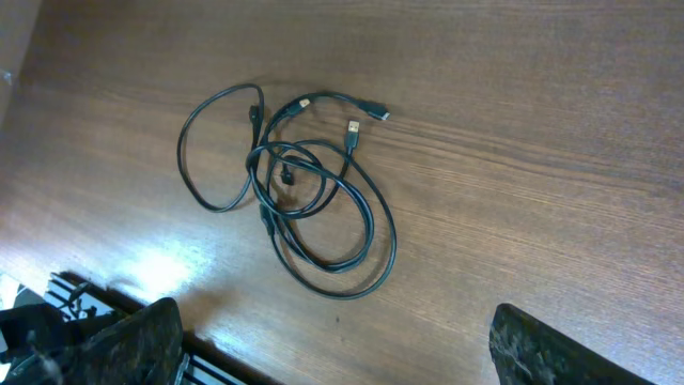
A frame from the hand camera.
1. Hey, is the small plug located at [374, 108] within 580mm of your fingertips right now?
Yes.
